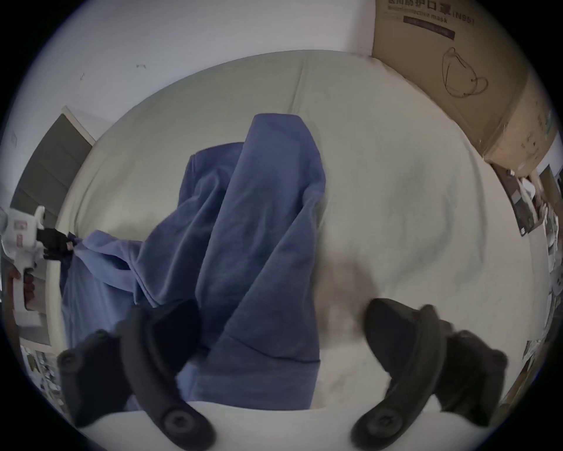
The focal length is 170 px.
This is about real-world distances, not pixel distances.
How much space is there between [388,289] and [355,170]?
0.09 metres

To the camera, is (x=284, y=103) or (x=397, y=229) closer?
(x=397, y=229)

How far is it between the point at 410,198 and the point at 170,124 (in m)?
0.35

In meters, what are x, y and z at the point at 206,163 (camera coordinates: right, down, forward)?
(-0.068, -0.057, 0.136)

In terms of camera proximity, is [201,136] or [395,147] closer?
[395,147]

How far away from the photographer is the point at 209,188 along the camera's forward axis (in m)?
0.13

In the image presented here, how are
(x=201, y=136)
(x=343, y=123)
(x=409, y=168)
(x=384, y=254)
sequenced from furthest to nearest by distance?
(x=201, y=136), (x=343, y=123), (x=409, y=168), (x=384, y=254)

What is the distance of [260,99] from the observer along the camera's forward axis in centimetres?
18.9

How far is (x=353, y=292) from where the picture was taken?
0.312ft

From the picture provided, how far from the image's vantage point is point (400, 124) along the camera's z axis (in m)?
0.15

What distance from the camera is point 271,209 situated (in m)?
0.11

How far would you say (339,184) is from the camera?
0.398 feet

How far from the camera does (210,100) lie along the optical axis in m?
0.22

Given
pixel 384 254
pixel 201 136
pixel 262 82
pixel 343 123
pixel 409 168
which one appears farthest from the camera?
pixel 262 82

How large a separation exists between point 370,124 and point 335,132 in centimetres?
5.1

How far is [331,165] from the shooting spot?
12.9 cm

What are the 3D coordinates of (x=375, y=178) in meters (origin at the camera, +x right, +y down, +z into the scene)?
(0.078, -0.039, 0.120)

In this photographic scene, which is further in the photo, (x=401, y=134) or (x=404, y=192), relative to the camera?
(x=401, y=134)

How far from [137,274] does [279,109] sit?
0.23 metres

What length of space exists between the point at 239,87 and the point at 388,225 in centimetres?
30.7

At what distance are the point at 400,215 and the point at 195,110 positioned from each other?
316 mm

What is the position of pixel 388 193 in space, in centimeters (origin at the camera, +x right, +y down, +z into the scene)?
(8.5, -2.6, 11.4)

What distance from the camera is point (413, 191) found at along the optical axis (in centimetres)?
11.2
